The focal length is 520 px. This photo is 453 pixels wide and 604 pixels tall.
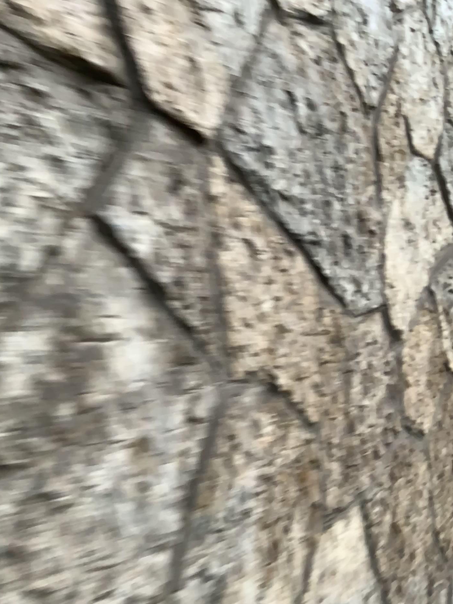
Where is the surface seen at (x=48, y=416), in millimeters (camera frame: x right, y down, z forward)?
(-185, 119, 545)

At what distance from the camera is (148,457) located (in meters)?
0.64

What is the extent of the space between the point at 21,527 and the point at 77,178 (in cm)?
37

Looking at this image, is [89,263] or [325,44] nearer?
[89,263]

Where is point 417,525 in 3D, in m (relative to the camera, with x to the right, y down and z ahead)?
(0.46, 0.54, 1.26)

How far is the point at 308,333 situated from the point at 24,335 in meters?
0.51

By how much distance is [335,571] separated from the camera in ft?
3.17

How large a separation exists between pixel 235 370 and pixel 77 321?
0.27 metres

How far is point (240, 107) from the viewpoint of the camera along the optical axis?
31.0 inches

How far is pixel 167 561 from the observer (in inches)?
25.9

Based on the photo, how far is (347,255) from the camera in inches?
40.1

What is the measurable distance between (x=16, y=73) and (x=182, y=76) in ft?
0.77

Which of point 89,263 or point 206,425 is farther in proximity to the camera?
point 206,425

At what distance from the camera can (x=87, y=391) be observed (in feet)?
1.91

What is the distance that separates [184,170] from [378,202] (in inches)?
22.8

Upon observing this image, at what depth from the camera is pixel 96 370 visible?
1.95ft

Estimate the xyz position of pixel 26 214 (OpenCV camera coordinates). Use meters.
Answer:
(-0.21, -0.09, 0.54)

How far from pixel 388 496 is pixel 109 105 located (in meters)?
0.97

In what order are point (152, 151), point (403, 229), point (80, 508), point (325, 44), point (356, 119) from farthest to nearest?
point (403, 229) > point (356, 119) > point (325, 44) > point (152, 151) > point (80, 508)

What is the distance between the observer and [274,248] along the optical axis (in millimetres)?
846

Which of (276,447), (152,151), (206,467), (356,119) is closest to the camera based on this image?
(152,151)

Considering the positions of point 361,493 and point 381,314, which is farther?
point 381,314

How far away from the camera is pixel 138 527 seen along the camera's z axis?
62 cm
